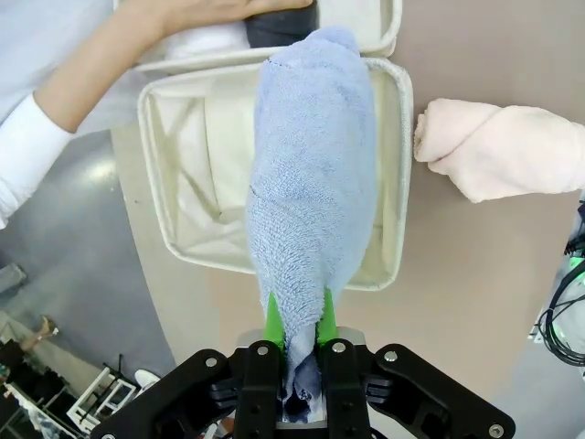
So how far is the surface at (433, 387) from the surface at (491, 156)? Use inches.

10.7

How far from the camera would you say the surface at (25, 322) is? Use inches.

130.4

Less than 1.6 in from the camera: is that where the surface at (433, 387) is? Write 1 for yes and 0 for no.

0

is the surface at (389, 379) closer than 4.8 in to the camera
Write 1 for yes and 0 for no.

1

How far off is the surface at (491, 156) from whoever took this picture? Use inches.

11.0

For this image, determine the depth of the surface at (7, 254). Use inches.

105.5

